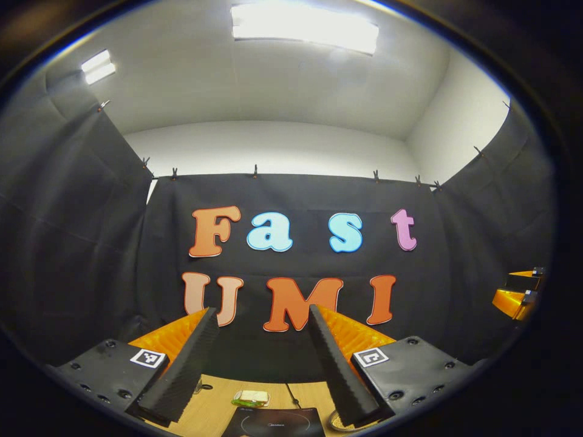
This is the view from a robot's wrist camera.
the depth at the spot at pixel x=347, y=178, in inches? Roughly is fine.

45 in

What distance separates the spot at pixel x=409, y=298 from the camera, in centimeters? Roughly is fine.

82 cm

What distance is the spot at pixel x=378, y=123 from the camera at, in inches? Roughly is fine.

96 in

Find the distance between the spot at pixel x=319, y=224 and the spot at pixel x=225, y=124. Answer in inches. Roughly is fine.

88 in

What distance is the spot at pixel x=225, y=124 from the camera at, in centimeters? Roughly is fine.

227 cm

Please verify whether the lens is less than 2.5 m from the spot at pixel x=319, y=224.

yes

